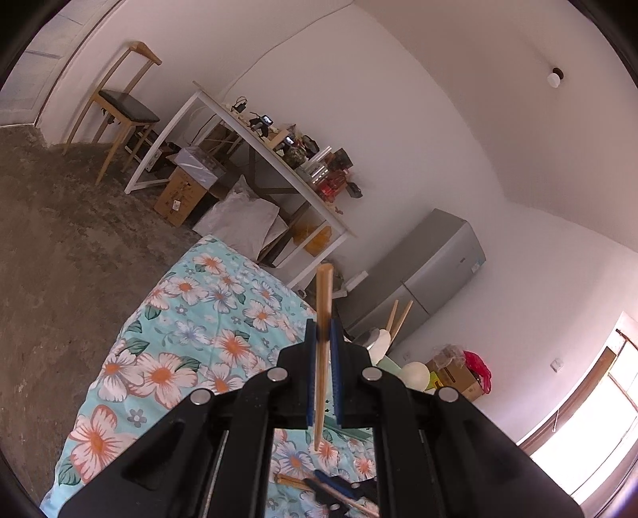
Question: The point at <125, 158> vs the point at <302, 283>, which is nearer the lens? Reply in plain English.
Answer: Measured from the camera, the closer of the point at <125, 158> and the point at <302, 283> is the point at <125, 158>.

Question: Looking at this photo, what's the depth of the point at <164, 88>? Reply in plain English.
Answer: Along the camera's viewing axis, the point at <164, 88> is 112 cm out.

Question: what is distance of the point at <469, 151> to the camera
Reply in plain English.
Answer: The point at <469, 151> appears at a camera distance of 230 cm.

Question: How far into the scene is the point at <379, 325>, counting from the camera? Reply in plain English.
Answer: Relative to the camera, the point at <379, 325> sits at a depth of 231 cm.

Question: In this picture, how far from the camera is the point at <433, 128>? Reply in plain English.
Answer: Relative to the camera, the point at <433, 128> sits at a depth of 218 cm.

Question: The point at <469, 298>: more than 100 cm from the lens or not?
Answer: Yes.

Question: How far from the point at <433, 128> is the point at <164, 88>? Reply in plain English.
Answer: distance from the point at <164, 88> to the point at <433, 128> is roughly 261 cm

